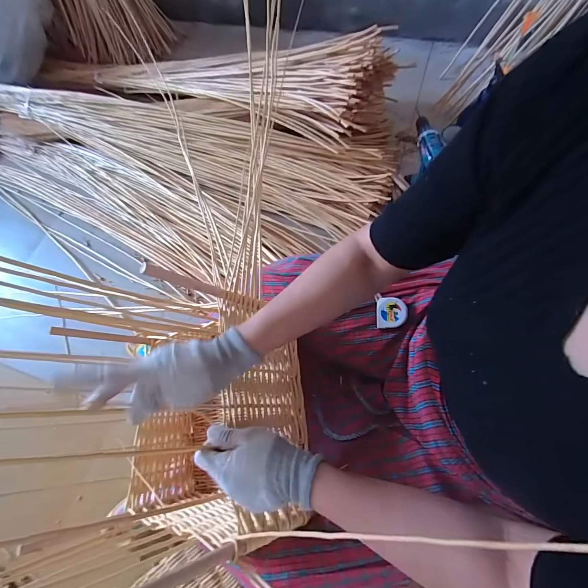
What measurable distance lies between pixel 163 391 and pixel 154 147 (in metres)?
1.026

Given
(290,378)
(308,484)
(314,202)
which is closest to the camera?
(308,484)

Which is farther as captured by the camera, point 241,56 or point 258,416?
point 241,56

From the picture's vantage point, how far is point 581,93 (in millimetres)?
182

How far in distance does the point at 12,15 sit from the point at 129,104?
2.274ft

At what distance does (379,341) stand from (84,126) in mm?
1287

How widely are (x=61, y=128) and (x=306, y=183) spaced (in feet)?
3.088

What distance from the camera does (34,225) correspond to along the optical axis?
113.5cm

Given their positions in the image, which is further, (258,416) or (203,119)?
(203,119)

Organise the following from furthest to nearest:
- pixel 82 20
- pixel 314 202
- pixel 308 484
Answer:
pixel 82 20
pixel 314 202
pixel 308 484

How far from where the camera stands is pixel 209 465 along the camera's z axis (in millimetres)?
375

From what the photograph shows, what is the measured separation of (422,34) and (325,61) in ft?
2.399

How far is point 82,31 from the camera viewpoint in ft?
4.537

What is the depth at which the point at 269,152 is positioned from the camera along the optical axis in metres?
1.026

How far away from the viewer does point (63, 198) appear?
117.9 centimetres

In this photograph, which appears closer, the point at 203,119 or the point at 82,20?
the point at 203,119

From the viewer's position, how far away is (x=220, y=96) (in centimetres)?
112.7

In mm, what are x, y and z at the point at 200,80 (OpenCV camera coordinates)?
(-338, -774, 1139)

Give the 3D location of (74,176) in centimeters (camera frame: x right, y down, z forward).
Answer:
(-84.7, -45.5, 121.1)

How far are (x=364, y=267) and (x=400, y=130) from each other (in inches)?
41.80

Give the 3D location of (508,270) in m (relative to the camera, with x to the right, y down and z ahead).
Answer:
(0.156, -0.017, 0.229)

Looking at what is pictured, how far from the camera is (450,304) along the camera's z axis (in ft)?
0.936

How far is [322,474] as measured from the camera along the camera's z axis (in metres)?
0.347
